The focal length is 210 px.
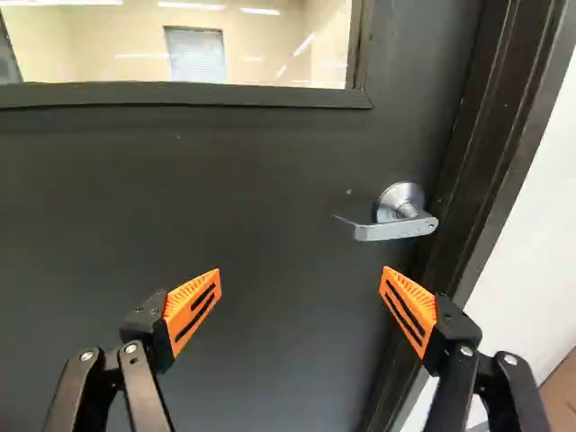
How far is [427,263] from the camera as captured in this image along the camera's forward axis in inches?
15.13

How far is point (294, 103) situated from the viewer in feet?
0.827

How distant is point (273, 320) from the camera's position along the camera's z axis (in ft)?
1.343

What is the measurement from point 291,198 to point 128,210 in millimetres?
210

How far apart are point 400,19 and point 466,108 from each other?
0.147 meters

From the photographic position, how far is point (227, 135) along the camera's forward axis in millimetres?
259

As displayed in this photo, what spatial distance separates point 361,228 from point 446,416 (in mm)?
219

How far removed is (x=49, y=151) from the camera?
0.227m

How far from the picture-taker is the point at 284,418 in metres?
0.579

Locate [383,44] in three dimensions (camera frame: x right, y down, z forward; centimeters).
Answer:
(10.2, -20.8, 24.5)

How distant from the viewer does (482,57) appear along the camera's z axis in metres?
0.265

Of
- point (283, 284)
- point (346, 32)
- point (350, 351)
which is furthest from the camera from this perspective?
point (350, 351)

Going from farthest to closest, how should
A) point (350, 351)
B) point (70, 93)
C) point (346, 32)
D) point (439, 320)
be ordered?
point (350, 351)
point (346, 32)
point (70, 93)
point (439, 320)

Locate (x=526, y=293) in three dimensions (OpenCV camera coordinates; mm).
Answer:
(492, 147, 444)

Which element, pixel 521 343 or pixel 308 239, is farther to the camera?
pixel 521 343

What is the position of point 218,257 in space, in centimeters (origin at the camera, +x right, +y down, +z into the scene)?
(-11.7, 5.1, 32.7)

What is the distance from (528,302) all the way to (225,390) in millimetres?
701

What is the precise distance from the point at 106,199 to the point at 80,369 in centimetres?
23.5

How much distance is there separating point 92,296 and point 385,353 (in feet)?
2.001

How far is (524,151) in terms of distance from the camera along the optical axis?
25.4cm

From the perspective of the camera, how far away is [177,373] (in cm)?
42.1

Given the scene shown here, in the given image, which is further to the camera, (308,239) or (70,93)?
(308,239)

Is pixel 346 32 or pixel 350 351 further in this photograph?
pixel 350 351
